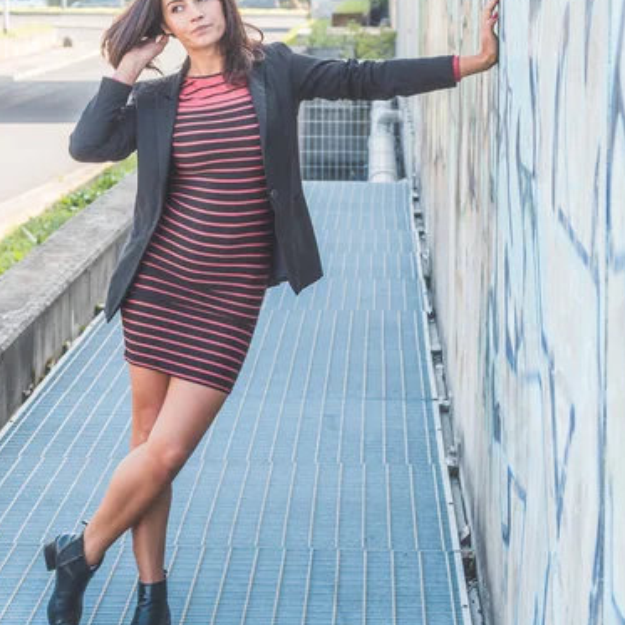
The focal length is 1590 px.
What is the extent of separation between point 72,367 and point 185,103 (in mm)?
3484

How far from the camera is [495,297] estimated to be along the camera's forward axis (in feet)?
14.1

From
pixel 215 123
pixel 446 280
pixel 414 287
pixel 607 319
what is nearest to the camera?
pixel 607 319

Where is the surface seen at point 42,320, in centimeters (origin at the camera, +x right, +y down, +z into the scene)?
(-123, 4, 727)

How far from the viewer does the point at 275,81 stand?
4.27m

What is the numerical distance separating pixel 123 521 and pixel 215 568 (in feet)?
2.53

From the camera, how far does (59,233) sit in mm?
9713

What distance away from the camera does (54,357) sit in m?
7.61

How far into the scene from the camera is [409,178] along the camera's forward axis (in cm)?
1409

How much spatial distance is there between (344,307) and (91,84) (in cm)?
3427

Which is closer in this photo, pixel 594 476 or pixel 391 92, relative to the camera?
pixel 594 476

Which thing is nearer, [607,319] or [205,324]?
[607,319]

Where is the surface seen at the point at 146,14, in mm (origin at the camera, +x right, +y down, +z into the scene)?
(-450, -809, 4290)

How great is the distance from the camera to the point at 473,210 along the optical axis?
5.38 m

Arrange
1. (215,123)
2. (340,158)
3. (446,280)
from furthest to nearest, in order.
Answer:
(340,158)
(446,280)
(215,123)

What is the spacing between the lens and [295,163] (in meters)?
4.29

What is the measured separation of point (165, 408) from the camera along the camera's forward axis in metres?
4.29

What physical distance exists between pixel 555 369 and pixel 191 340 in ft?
4.88

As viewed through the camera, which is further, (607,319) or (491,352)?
(491,352)

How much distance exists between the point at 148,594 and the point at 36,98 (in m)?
33.9

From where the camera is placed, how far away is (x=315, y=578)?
4951 millimetres

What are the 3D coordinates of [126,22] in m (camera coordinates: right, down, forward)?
(-0.51, -0.79, 4.31)

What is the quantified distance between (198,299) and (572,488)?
67.4 inches
